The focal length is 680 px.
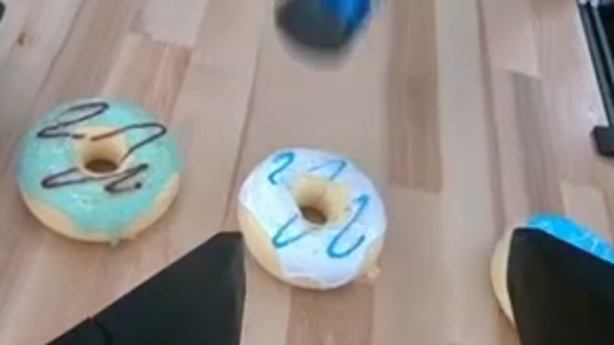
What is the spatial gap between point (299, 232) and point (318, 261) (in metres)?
0.018

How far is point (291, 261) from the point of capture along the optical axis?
35.4 centimetres

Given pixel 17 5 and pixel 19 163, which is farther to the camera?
pixel 17 5

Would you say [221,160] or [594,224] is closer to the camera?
[221,160]

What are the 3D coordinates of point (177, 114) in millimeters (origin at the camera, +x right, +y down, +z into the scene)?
(-80, -36, 422)

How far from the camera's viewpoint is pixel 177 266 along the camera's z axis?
92 millimetres

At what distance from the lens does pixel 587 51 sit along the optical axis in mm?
573

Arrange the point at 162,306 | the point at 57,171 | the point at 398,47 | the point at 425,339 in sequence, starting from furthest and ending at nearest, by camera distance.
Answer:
the point at 398,47
the point at 425,339
the point at 57,171
the point at 162,306

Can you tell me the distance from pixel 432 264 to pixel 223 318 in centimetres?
32.9

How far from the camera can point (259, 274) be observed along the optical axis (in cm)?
37.2

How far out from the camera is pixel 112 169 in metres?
0.373

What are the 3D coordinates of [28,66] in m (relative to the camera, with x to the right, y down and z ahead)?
(-0.169, -0.065, 0.414)

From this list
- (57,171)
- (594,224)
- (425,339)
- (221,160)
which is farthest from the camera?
(594,224)

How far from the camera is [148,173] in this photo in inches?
14.02

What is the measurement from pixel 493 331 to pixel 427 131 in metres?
0.145

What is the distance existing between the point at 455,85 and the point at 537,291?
1.395 feet

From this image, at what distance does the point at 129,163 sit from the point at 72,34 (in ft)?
0.418

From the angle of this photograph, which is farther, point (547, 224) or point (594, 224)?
point (594, 224)

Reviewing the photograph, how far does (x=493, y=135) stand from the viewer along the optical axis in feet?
1.581

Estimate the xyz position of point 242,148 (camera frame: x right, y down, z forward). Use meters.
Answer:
(-0.039, -0.015, 0.419)

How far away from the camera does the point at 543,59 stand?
1.806 feet

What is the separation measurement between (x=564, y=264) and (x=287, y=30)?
8.12 inches

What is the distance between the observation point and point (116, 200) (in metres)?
0.343
